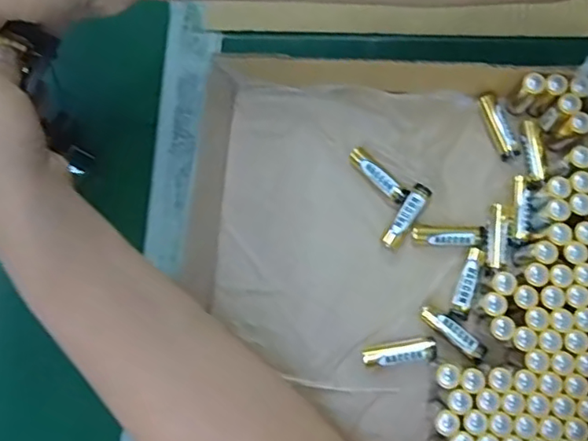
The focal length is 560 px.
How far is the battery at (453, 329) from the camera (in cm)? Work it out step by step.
Edges: (422, 307), (483, 356)
Physical span ≈ 5.2 cm
Span in pixels = √((483 - 422)² + (356 - 307)²) = 78 px
Distance from the camera = focal length × physical span / span in pixels = 560 × 5.2 / 78 = 37.3 cm
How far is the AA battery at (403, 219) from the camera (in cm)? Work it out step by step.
Edges: (425, 186), (387, 247)
Physical span ≈ 5.0 cm
Span in pixels = √((425 - 387)² + (247 - 186)²) = 72 px
Distance from the camera = focal length × physical span / span in pixels = 560 × 5.0 / 72 = 38.9 cm
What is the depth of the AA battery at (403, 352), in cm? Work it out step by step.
Edges: (361, 357), (436, 346)
Physical span ≈ 5.0 cm
Span in pixels = √((436 - 361)² + (357 - 346)²) = 76 px
Distance from the camera = focal length × physical span / span in pixels = 560 × 5.0 / 76 = 36.8 cm
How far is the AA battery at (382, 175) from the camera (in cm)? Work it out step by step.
Edges: (351, 151), (404, 200)
Physical span ≈ 5.1 cm
Span in pixels = √((404 - 351)² + (200 - 151)²) = 72 px
Distance from the camera = focal length × physical span / span in pixels = 560 × 5.1 / 72 = 39.7 cm
